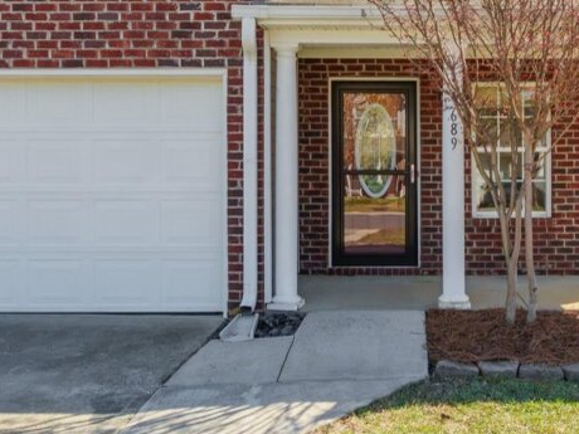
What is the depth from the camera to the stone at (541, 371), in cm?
462.0
